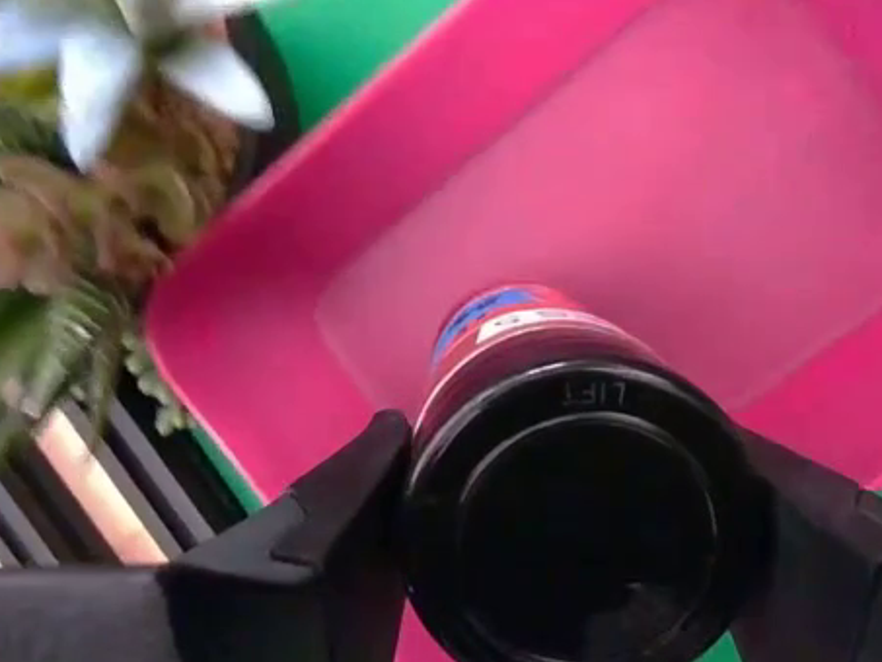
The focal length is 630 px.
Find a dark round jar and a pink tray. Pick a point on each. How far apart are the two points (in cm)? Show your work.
Dark round jar: at (577, 505), depth ~ 7.3 cm
Pink tray: at (777, 158), depth ~ 17.6 cm
Gap in the image plane ~ 9.9 cm
Depth gap = 17.6 - 7.3 = 10.3 cm
Total distance = sqrt(gap in the image plane**2 + depth gap**2) = sqrt(9.9**2 + 10.3**2) = 14.3 cm
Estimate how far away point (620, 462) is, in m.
0.07
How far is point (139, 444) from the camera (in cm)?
20.8
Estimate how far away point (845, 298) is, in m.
0.18
